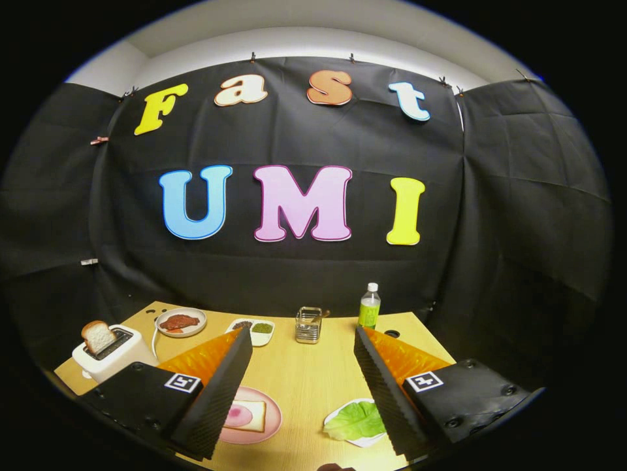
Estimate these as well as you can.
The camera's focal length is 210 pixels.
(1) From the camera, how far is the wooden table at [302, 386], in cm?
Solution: 39.9cm
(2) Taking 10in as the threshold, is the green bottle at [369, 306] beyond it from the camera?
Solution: yes
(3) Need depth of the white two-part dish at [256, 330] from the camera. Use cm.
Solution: 63.7cm
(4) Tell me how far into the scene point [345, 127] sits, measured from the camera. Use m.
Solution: 0.787m
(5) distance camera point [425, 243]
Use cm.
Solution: 88.4cm
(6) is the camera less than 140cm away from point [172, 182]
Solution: yes
